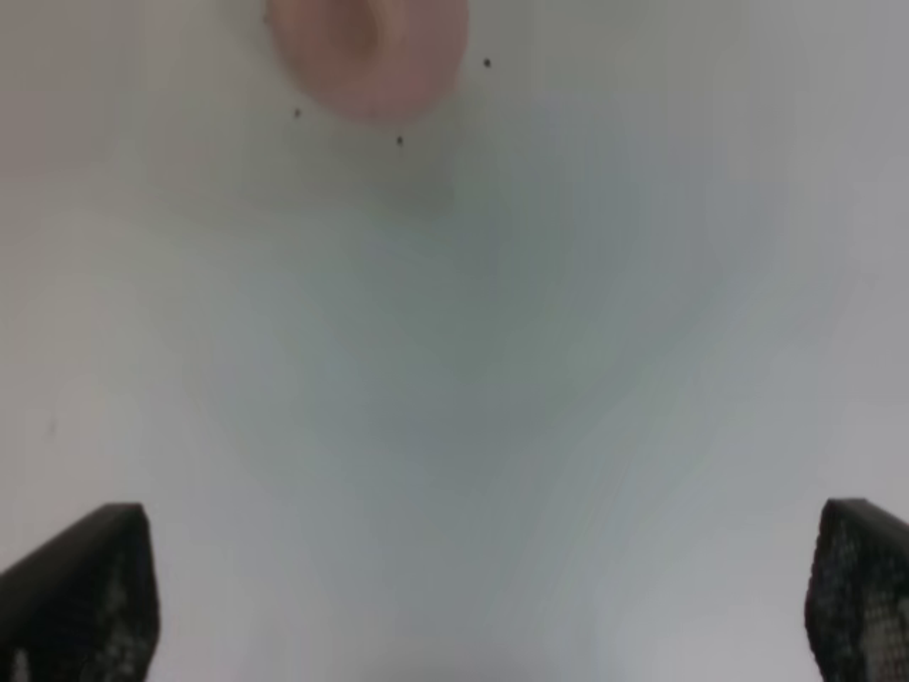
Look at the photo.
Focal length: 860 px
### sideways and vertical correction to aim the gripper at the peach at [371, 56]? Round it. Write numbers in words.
left: two centimetres, up: five centimetres

